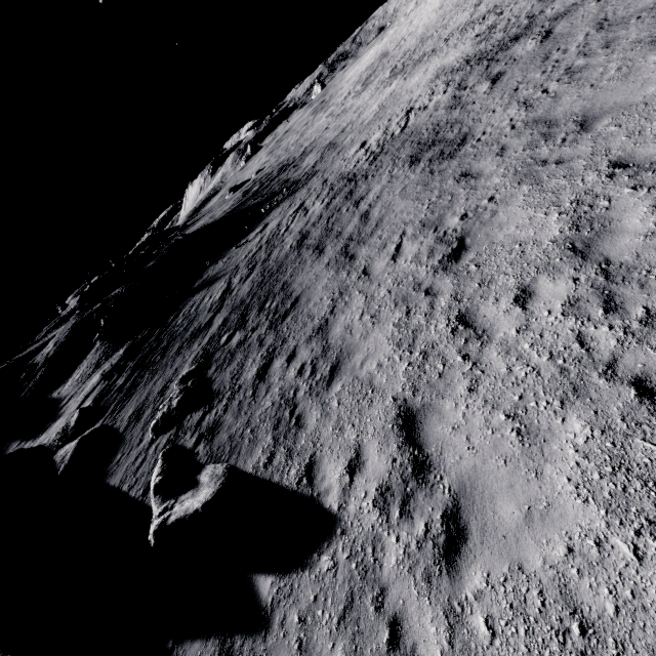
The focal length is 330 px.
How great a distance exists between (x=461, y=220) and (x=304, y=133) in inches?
2128

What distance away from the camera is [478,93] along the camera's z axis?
13.1 m

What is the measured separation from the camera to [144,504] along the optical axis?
8711 mm

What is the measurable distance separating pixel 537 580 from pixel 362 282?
24.0 feet

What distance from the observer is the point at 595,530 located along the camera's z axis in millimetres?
3363

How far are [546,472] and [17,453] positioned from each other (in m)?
21.9

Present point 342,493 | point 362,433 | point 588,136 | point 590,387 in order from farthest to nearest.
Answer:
point 588,136
point 362,433
point 342,493
point 590,387

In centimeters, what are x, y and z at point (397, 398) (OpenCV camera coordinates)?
(128, 130, 607)

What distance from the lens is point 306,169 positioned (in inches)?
1022

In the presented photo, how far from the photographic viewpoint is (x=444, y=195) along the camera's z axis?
9680mm

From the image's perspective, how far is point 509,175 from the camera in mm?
8211

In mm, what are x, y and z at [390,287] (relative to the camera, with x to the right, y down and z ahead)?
(1595, -1042, 8438)

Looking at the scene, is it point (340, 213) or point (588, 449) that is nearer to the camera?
point (588, 449)

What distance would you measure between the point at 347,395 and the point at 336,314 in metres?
2.95

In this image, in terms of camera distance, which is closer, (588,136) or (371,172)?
(588,136)

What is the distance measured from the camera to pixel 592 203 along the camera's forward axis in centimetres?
600

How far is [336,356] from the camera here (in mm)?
8031

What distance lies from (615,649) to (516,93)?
13.8m

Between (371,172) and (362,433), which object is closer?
(362,433)

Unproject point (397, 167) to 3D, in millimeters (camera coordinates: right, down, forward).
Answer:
(2881, -6679, 13656)

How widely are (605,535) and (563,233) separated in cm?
493

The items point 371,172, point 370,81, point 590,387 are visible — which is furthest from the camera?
point 370,81

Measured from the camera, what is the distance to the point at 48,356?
87.4ft
